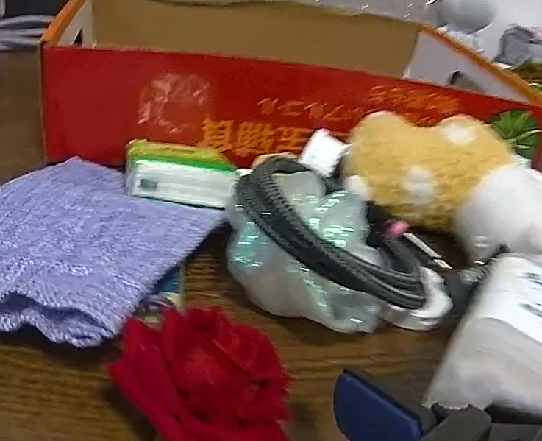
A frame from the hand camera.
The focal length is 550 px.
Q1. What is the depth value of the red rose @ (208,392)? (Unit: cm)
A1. 14.7 centimetres

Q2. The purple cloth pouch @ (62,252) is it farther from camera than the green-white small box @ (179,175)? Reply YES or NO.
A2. NO

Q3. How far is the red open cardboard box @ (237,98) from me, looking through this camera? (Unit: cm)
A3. 29.6 centimetres

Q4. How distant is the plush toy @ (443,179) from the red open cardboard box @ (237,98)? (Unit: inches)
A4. 4.7 inches

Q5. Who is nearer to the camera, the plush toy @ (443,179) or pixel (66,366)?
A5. Pixel (66,366)

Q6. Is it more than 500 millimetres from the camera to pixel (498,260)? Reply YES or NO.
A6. NO

